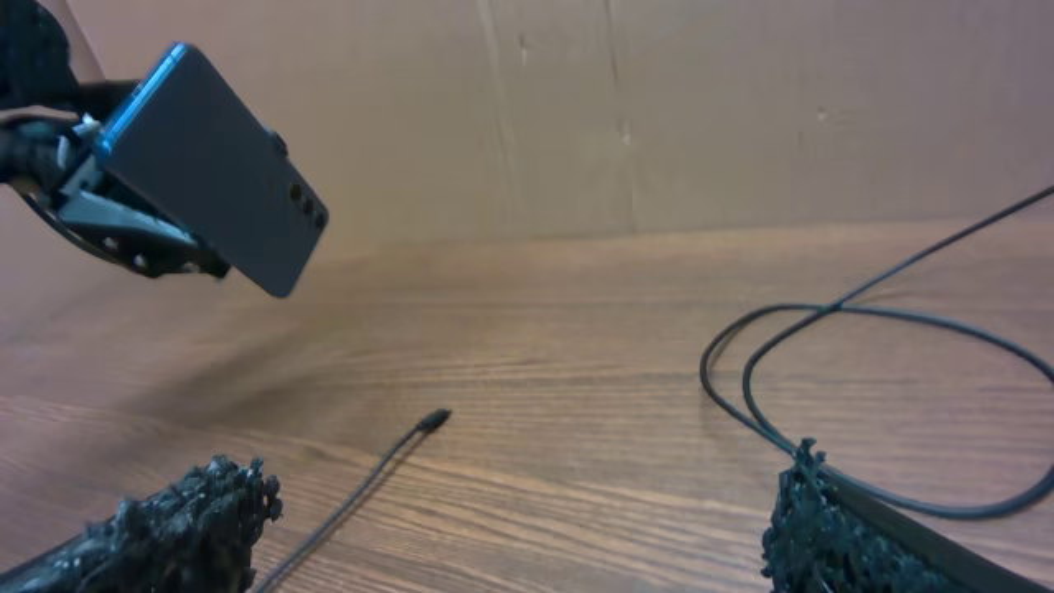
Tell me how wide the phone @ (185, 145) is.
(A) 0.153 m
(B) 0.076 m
B
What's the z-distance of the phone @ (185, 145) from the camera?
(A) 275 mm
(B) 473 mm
A
